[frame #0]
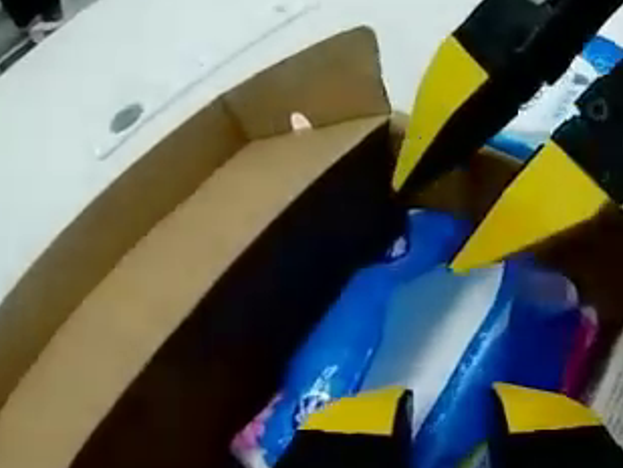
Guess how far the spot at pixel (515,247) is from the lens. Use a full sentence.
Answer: The spot at pixel (515,247) is at a depth of 3.7 in.
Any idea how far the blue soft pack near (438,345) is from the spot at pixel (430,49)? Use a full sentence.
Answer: The segment joining the blue soft pack near (438,345) and the spot at pixel (430,49) has a length of 11.6 in.
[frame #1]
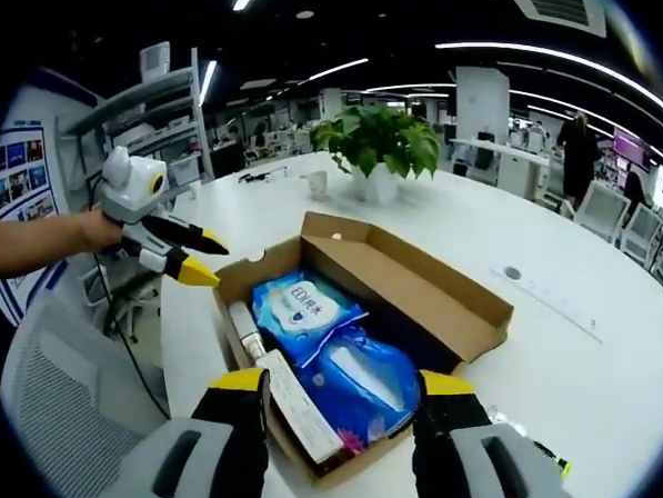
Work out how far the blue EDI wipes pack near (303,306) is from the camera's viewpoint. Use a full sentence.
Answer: Seen from the camera, the blue EDI wipes pack near (303,306) lies at a depth of 11.7 in.
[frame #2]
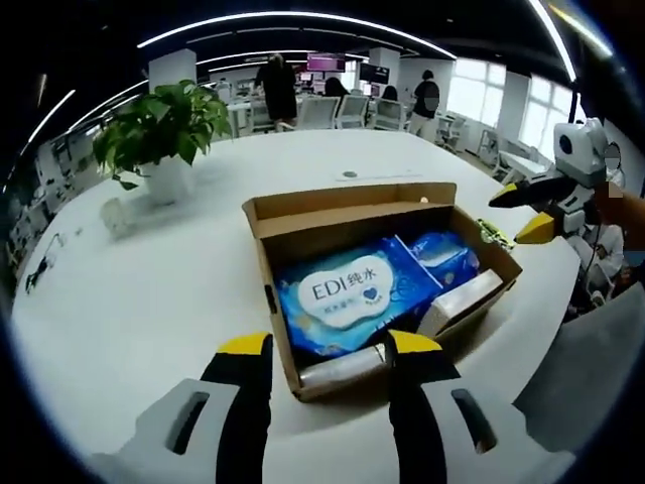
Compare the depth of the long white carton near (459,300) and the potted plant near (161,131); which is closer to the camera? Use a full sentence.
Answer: The long white carton near (459,300) and the potted plant near (161,131) differ in depth, and the closer of them is the long white carton.
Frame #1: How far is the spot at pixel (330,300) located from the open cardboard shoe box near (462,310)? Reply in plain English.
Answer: Straight-line distance, the spot at pixel (330,300) to the open cardboard shoe box near (462,310): 7.1 in.
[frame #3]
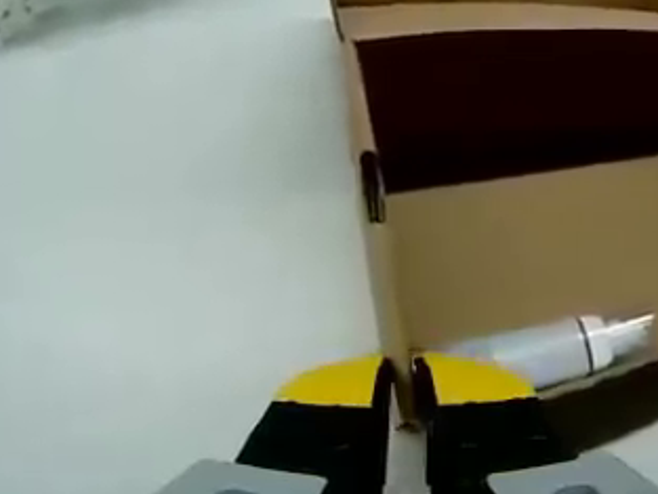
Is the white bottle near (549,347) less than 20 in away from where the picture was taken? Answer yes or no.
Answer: yes
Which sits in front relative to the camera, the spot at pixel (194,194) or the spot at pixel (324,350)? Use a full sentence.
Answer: Comparing the spot at pixel (194,194) and the spot at pixel (324,350), the smaller distance from the camera belongs to the spot at pixel (324,350).
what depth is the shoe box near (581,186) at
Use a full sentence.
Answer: The shoe box near (581,186) is at a depth of 9.0 in.
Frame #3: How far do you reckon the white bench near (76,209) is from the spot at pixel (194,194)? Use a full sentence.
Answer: The 3D distance between the white bench near (76,209) and the spot at pixel (194,194) comes to 3.5 in.
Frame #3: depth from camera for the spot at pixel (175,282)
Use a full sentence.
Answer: The spot at pixel (175,282) lies at roughly 9.2 in from the camera.
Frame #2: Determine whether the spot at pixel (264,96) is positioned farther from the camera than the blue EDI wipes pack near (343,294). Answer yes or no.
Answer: yes
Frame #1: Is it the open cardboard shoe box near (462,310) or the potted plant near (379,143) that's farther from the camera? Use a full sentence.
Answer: Between the open cardboard shoe box near (462,310) and the potted plant near (379,143), the more distant from the lens is the potted plant.
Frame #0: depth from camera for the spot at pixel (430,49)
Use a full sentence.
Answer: The distance from the camera to the spot at pixel (430,49) is 13.2 in.
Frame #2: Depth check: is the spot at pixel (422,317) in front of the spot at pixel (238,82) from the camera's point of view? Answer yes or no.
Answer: yes
